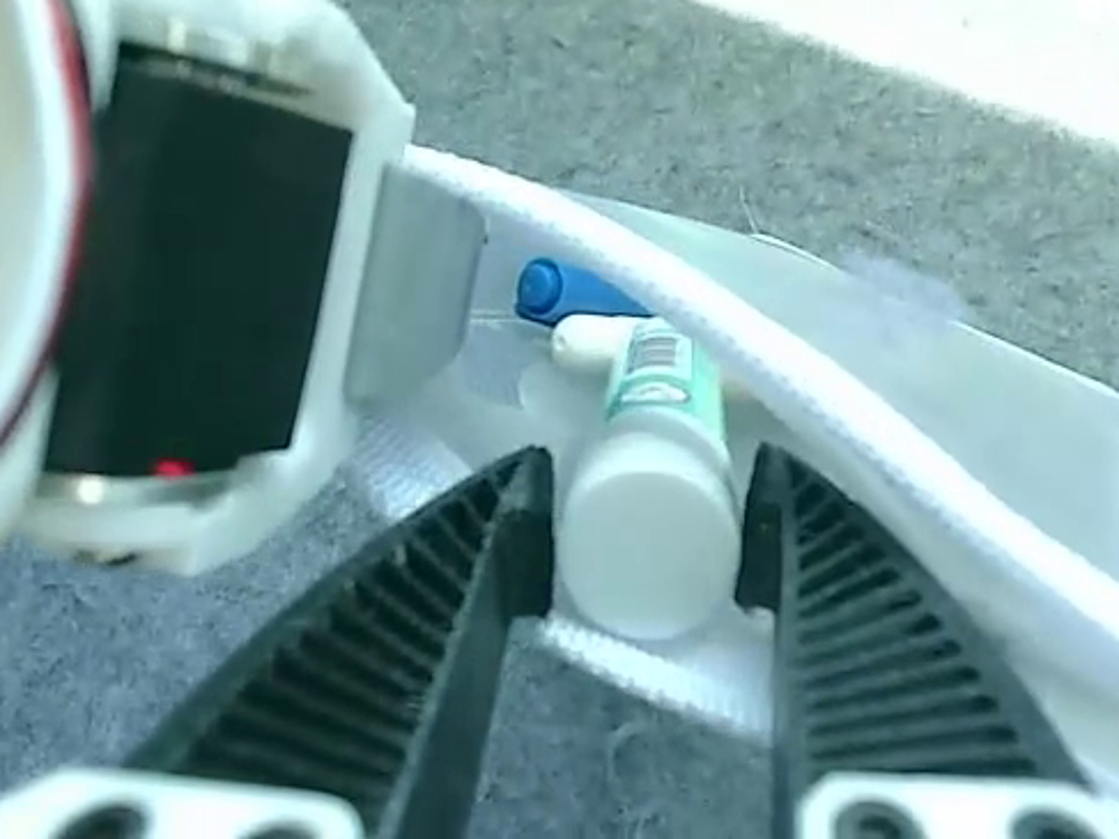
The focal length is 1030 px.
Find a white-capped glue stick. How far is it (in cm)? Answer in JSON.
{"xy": [649, 534], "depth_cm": 11.8}
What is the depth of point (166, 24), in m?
0.079
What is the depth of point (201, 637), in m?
0.319
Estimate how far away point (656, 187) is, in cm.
34.6
